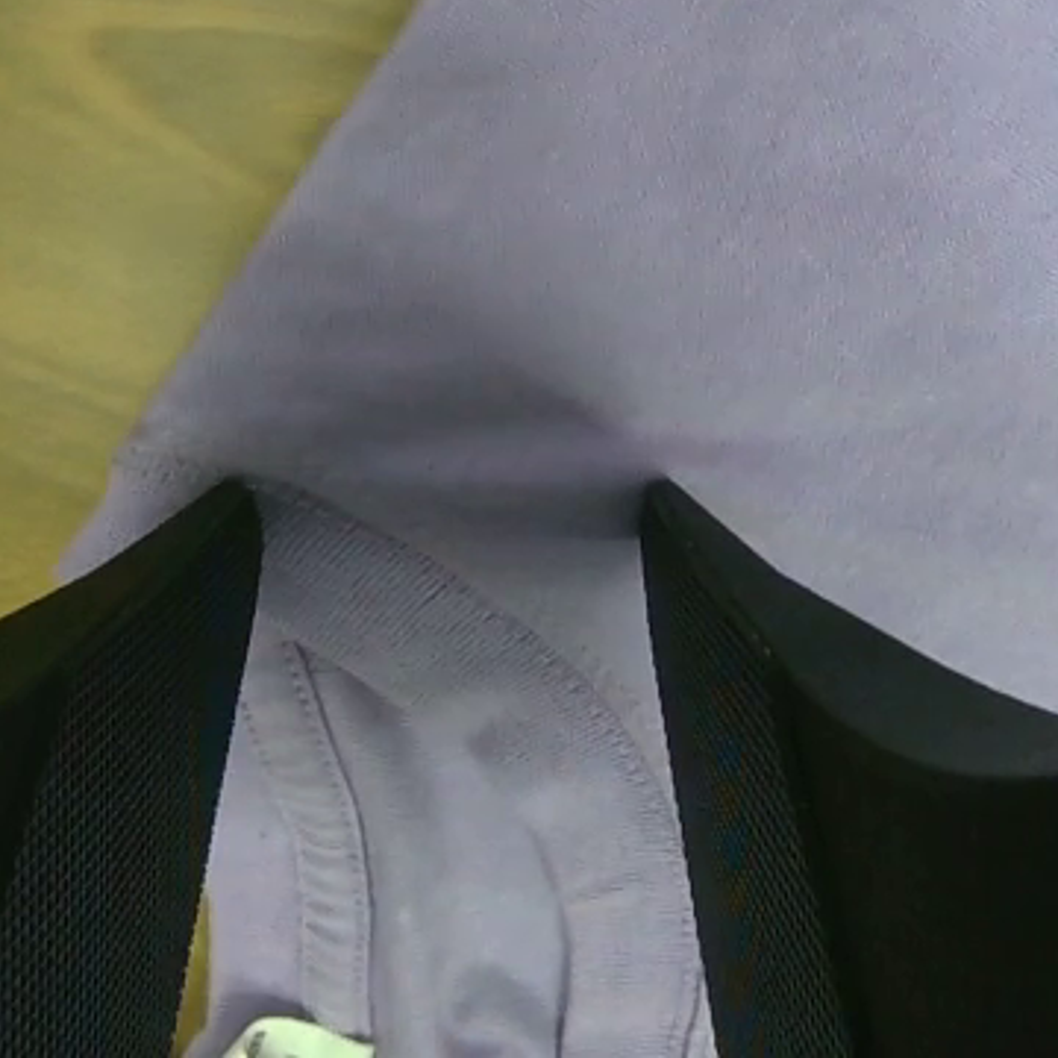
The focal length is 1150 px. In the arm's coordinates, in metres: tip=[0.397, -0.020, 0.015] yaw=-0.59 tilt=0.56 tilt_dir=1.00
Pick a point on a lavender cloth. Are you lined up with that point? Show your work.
Lavender cloth: at (883, 139)
Going straight down, the gripper lands at: (446, 487)
Error right in the image ≈ 0.053 m
Error up in the image ≈ 0.045 m
Image right, in the arm's axes = (cos(yaw), sin(yaw)) = (cos(-0.59), sin(-0.59)) = (0.831, -0.556)
Image up, in the arm's axes = (-sin(yaw), cos(yaw)) = (0.556, 0.831)
Move = error right × image right + error up × image up = 0.053 × (0.831, -0.556) + 0.045 × (0.556, 0.831) = (0.069, 0.008) m
Target = tip + move = (0.397, -0.020) + (0.069, 0.008) = (0.466, -0.012) m
Length of the move = √(0.069² + 0.008²) = 0.069 m
Lined up (within 0.02 m)? 0.069 ≥ 0.02, so no
